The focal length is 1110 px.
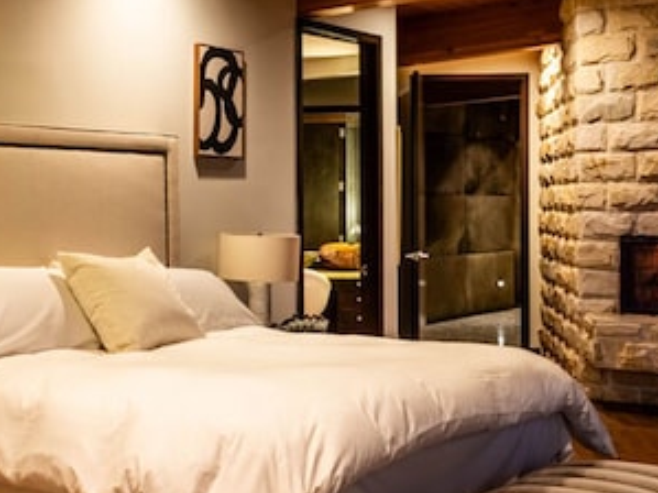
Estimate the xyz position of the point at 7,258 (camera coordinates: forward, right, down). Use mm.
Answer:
(4204, -1237, 47)

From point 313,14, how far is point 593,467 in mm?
3354

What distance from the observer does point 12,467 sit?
3.04m

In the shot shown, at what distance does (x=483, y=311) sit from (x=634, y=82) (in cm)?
455

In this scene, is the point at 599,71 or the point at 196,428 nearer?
the point at 196,428

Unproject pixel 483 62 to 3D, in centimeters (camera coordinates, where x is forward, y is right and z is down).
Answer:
(865, 119, -142)

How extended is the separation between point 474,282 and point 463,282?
227 mm

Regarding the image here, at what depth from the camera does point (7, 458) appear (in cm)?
305

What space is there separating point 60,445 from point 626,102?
4686 millimetres

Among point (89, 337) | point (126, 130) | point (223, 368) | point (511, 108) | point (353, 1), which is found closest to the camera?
point (223, 368)

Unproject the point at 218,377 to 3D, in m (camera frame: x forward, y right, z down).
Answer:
(3.02, -0.30, 0.36)

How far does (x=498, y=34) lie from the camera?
25.3 feet

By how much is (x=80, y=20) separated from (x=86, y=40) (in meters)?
0.09

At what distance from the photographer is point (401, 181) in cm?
750

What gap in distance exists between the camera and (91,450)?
2884 millimetres

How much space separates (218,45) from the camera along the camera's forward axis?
547 cm

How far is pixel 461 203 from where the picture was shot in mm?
10362

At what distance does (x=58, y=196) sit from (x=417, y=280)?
12.0ft

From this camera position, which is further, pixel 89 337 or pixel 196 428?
pixel 89 337

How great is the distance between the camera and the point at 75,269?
13.2ft

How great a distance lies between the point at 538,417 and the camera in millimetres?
3596

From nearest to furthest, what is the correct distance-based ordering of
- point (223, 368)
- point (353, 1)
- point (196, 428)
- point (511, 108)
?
1. point (196, 428)
2. point (223, 368)
3. point (353, 1)
4. point (511, 108)

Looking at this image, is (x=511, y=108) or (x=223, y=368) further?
(x=511, y=108)
